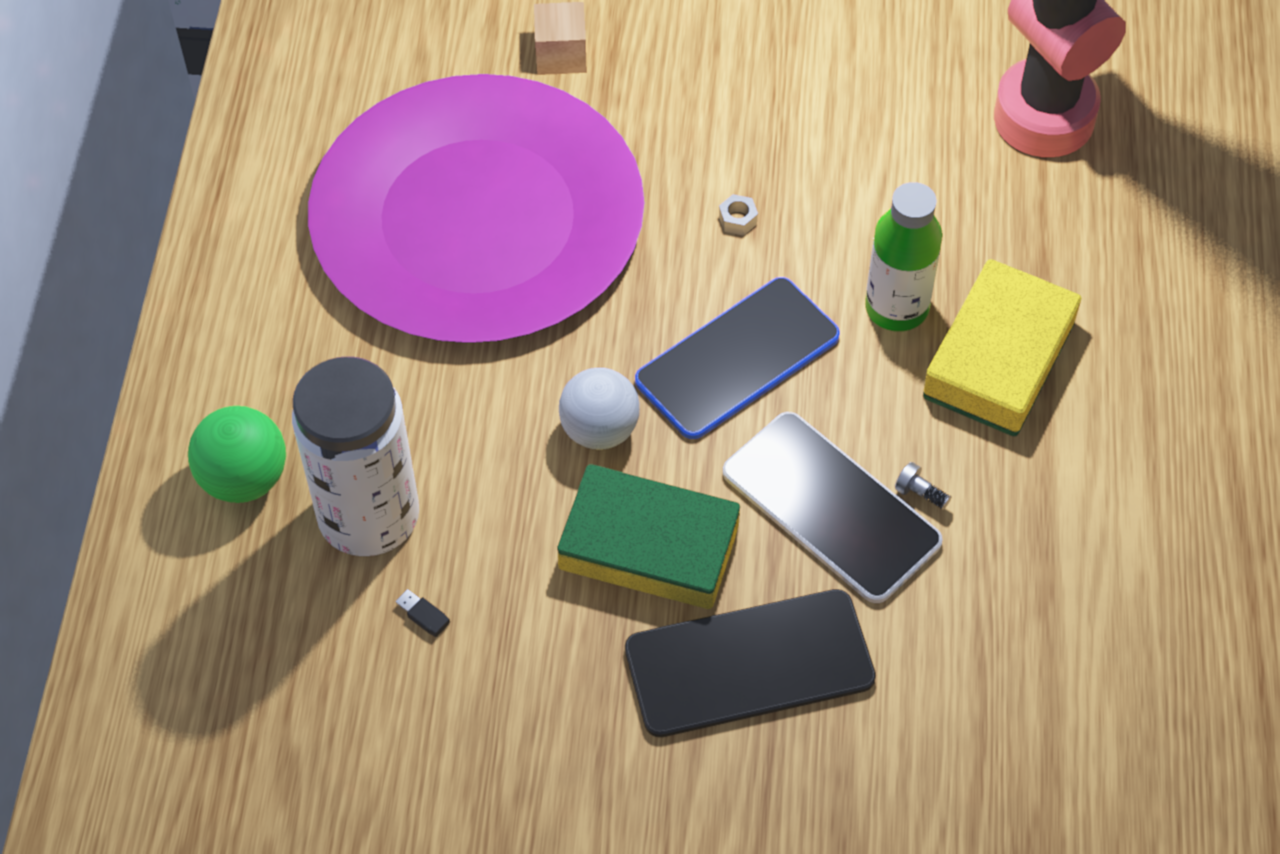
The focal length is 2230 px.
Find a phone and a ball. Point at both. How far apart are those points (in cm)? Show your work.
Phone: at (832, 507), depth ≈ 153.3 cm
Ball: at (599, 408), depth ≈ 152.4 cm
Difference across the image ≈ 17.4 cm
Depth difference = 153.3 - 152.4 = 0.9 cm
Straight-line distance = √(difference across the image² + depth difference²) = √(17.4² + 0.9²) = 17.4 cm
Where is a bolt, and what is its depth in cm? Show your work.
Position in the image: (920, 486)
Edges: (900, 472), (947, 504)
Size in pixels = √((947 - 900)² + (504 - 472)²) = 57 px
Physical size ≈ 3.9 cm
Distance from the camera = focal length × physical size / size in pixels = 2230 × 3.9 / 57 = 152.6 cm
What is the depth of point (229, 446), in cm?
149.5
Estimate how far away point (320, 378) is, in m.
1.419
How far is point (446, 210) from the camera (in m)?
1.674
